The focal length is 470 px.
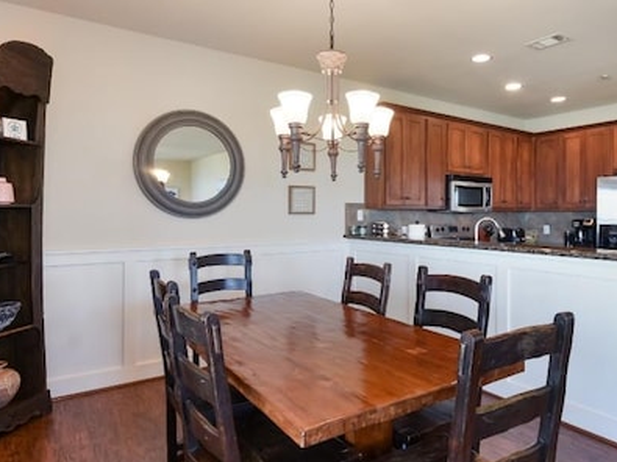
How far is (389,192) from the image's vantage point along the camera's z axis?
186 inches

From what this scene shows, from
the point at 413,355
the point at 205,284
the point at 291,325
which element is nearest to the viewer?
the point at 413,355

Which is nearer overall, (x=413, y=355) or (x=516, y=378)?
(x=413, y=355)

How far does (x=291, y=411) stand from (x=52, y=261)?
2637mm

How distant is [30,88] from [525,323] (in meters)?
3.39

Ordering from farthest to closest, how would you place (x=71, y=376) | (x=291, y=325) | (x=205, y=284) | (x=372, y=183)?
(x=372, y=183)
(x=71, y=376)
(x=205, y=284)
(x=291, y=325)

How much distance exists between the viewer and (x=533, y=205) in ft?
19.7

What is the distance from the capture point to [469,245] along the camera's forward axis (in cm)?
330

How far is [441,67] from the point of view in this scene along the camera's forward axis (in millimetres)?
4125

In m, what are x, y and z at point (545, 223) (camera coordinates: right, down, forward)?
(3.30, -0.10, 6.18)

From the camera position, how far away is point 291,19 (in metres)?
3.19

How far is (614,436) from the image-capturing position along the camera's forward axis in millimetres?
2503

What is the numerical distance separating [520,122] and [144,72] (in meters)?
5.04

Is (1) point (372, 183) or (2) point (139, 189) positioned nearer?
(2) point (139, 189)

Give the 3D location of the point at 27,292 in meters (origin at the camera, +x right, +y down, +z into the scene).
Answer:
(-1.73, 0.38, 3.14)

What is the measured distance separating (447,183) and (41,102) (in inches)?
152

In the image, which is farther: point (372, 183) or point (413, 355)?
point (372, 183)

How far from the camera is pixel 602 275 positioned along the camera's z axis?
8.26 feet

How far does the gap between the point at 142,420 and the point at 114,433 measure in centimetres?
19

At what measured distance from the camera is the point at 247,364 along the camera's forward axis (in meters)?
1.73

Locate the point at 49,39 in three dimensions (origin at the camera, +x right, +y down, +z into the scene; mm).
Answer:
(-1732, -1300, 3316)

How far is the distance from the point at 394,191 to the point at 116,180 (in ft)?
8.42

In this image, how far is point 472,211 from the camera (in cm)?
554
